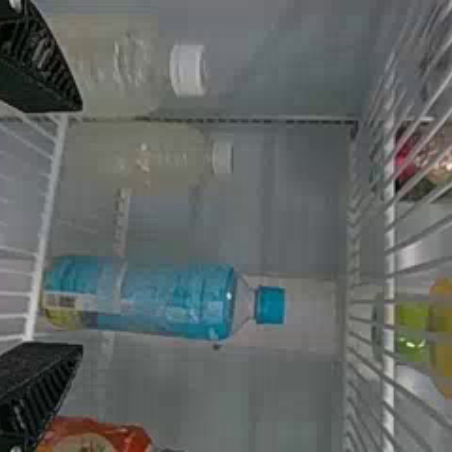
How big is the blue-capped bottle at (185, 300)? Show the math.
Actual size ≈ 19.5 cm
Edges: (44, 290), (283, 307)
Size in pixels = √((283 − 44)² + (307 − 290)²) = 240 px
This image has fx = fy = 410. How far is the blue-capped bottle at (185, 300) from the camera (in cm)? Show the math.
Depth = focal length × actual size ÷ size in pixels = 410 × 19.5 ÷ 240 = 33.3 cm
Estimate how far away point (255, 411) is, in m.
0.474
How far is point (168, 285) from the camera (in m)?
0.326
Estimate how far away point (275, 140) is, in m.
0.520
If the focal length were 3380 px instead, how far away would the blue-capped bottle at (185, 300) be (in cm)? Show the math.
Depth = focal length × actual size ÷ size in pixels = 3380 × 19.5 ÷ 240 = 274.6 cm
